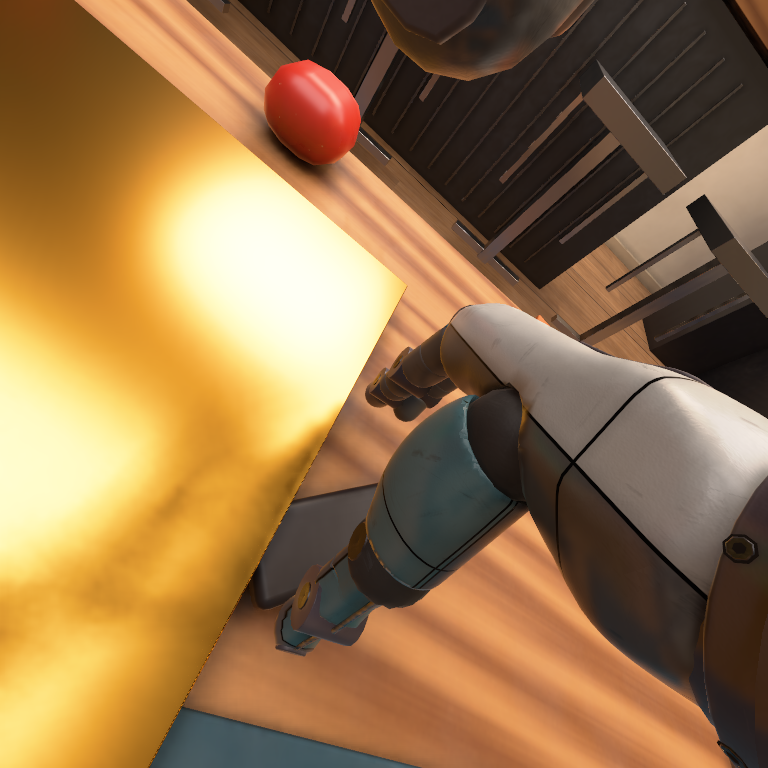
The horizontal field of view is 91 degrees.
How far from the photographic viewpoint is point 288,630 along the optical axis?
15.1 centimetres

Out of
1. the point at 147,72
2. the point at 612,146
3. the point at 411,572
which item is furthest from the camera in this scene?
the point at 612,146

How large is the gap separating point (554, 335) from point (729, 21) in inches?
69.86

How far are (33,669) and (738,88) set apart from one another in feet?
6.407

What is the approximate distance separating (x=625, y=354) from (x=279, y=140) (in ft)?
7.720

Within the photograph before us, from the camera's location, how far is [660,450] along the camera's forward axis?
64 millimetres

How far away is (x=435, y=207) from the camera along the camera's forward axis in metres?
1.634

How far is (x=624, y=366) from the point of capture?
80 millimetres

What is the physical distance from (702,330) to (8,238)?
300.0 centimetres

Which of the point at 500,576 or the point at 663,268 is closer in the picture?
the point at 500,576

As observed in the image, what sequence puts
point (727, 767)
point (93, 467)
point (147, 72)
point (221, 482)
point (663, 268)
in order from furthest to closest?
point (663, 268) > point (727, 767) > point (147, 72) > point (221, 482) > point (93, 467)

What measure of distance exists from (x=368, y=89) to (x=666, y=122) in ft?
3.442

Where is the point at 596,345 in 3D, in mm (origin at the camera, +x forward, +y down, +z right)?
(1984, -205, 1129)

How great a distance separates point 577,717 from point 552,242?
1.800 m

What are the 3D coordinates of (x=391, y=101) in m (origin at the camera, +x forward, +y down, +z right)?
(1.529, -1.157, 0.031)

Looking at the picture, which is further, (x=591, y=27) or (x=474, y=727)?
(x=591, y=27)

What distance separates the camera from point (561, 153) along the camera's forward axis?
1.468 m

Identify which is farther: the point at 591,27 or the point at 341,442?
the point at 591,27

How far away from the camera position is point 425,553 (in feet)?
0.338

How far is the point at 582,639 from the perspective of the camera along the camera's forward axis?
31.1 cm

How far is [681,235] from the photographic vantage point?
115.21 inches

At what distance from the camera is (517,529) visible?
0.326 meters

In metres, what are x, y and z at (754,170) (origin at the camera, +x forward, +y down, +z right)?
(2.537, -1.451, 2.518)
